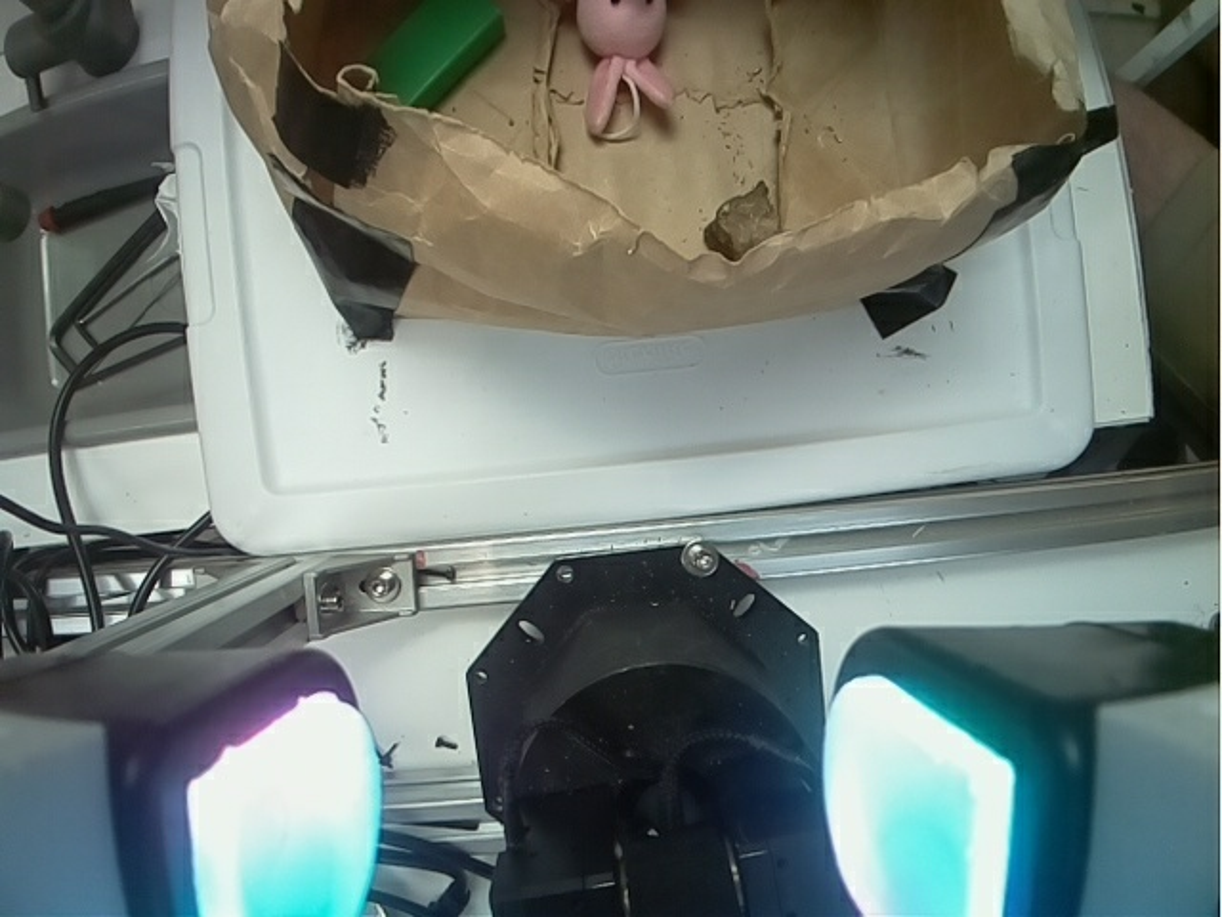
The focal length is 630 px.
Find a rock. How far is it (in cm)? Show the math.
Location: (747, 218)
Edge pixels: (706, 246), (772, 203)
Size in pixels = √((772 - 706)² + (246 - 203)²) = 79 px
Real size ≈ 3.2 cm
Distance from the camera = focal length × real size / size in pixels = 630 × 3.2 / 79 = 25.5 cm
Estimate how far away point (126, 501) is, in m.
0.28
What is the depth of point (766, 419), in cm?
27.0
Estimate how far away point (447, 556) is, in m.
0.26
